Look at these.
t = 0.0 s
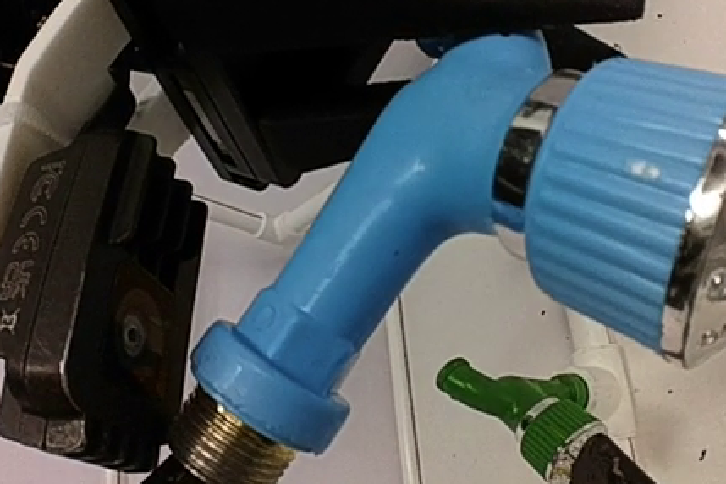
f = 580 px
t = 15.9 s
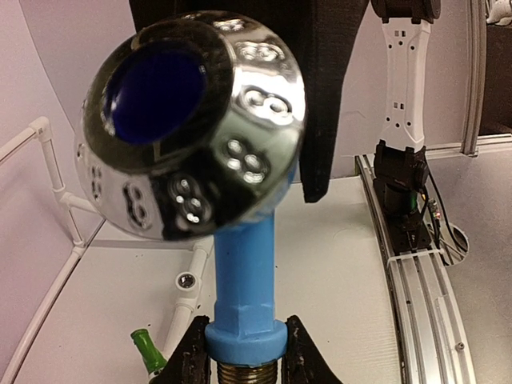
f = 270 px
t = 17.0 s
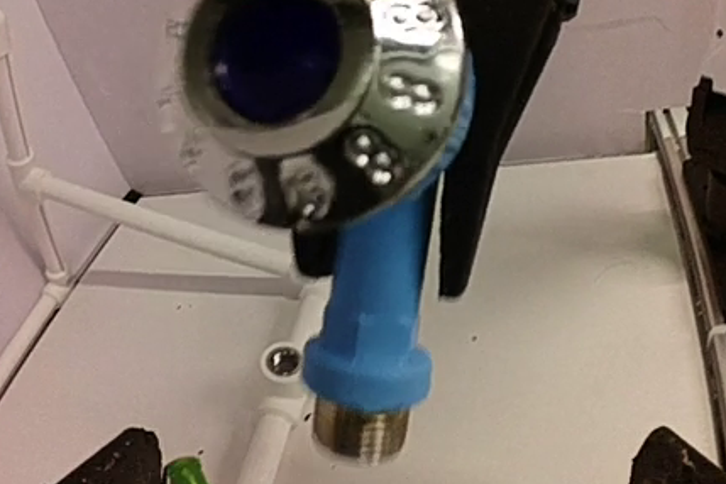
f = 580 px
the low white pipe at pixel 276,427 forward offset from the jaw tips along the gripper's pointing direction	21.7 cm.
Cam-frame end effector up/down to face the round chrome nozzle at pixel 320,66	Up.
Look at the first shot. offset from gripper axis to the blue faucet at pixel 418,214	0.2 cm right / 4.6 cm up.
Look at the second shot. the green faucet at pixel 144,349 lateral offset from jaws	11.2 cm left.
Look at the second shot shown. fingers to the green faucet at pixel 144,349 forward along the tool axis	8.0 cm.
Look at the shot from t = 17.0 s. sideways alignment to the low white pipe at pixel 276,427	9.8 cm left.
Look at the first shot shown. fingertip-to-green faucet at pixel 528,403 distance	19.4 cm.
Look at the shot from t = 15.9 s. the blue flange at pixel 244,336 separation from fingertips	2.7 cm.
